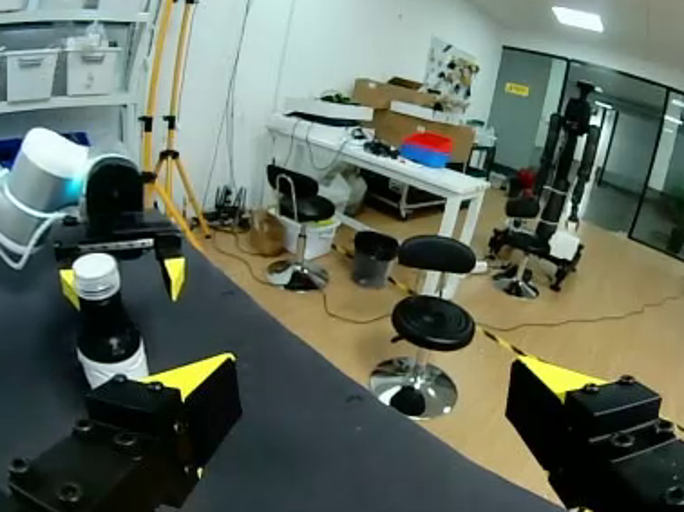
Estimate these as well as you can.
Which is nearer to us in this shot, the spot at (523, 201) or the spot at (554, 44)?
the spot at (523, 201)
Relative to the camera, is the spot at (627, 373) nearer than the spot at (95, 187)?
no
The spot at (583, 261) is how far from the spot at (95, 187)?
3.85 metres
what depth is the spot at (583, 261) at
3.17 metres
